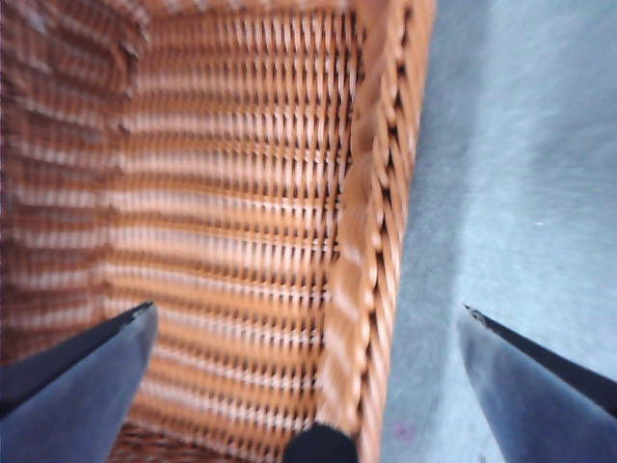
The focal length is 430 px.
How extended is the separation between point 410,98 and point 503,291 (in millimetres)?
108

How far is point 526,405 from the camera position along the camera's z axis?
79 mm

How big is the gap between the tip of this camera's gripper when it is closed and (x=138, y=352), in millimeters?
55

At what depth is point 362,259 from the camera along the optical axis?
0.150m

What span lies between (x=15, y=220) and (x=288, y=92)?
0.138 meters

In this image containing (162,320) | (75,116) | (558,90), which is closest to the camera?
(558,90)

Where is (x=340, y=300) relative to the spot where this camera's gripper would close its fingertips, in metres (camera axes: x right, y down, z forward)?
(0.011, 0.004, 0.052)

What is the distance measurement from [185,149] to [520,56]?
16.7 centimetres

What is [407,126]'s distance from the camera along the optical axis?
0.476 ft

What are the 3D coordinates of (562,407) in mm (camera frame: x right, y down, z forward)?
(39, 28, 70)

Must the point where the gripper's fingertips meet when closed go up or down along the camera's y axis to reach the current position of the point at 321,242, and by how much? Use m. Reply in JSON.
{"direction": "up", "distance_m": 0.020}

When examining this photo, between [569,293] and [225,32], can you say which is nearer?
[569,293]

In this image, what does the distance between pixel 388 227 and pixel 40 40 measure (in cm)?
17.4

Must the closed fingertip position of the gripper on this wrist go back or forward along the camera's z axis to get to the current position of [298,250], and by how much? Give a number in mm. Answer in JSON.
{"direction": "forward", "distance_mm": 82}

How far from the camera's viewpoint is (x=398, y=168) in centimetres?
14.5

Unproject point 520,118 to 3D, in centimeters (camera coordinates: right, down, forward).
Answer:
(9.2, -5.0, 19.6)

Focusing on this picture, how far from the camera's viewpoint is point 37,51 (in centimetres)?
19.2

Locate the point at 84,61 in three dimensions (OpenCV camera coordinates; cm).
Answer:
(-11.0, -8.0, 20.7)

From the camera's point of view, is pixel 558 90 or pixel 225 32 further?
pixel 225 32

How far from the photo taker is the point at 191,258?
0.764 feet

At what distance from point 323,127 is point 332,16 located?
51 mm

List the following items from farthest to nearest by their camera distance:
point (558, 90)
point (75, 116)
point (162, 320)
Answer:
point (162, 320)
point (75, 116)
point (558, 90)

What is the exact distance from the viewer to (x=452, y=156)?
0.671 ft

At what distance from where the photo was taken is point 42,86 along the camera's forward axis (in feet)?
0.645

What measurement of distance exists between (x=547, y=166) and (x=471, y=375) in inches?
5.08

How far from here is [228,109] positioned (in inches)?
8.72
